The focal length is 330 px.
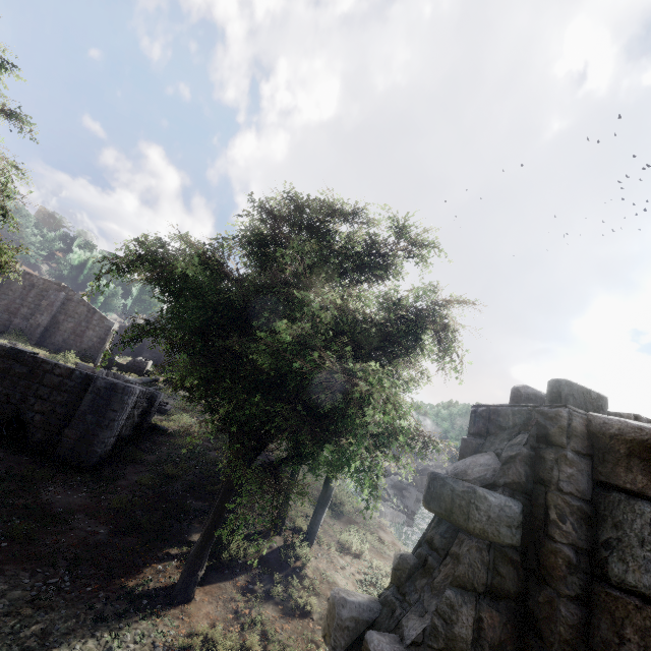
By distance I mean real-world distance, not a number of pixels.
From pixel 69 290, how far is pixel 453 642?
127 feet

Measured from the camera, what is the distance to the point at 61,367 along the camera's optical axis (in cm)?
1249

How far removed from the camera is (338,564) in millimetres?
10672

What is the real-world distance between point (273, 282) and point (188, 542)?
8424 mm

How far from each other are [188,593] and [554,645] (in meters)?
7.91

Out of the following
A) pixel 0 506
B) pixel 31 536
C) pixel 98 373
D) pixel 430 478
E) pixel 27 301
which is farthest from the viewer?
pixel 27 301

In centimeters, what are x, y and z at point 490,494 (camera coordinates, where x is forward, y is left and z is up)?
(276, -140, -143)

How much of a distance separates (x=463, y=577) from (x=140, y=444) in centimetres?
1649

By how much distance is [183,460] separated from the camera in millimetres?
14297

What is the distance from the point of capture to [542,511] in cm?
279

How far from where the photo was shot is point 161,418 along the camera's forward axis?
66.9 feet

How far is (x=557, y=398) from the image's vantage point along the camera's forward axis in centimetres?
333

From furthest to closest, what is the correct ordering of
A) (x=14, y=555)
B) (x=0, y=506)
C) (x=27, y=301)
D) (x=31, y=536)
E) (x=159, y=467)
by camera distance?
1. (x=27, y=301)
2. (x=159, y=467)
3. (x=0, y=506)
4. (x=31, y=536)
5. (x=14, y=555)

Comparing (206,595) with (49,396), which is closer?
(206,595)

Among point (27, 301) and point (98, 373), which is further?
point (27, 301)

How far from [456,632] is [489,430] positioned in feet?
6.11

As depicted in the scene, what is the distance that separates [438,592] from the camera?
8.48ft

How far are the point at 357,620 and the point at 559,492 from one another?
203cm

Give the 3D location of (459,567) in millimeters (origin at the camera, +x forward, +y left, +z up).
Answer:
(2613, -1074, -1940)

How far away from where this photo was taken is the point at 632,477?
8.66 feet

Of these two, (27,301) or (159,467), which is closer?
(159,467)

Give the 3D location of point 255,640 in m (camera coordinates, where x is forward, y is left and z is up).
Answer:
(6.73, 1.44, -6.51)

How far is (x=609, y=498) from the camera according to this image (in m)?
2.66
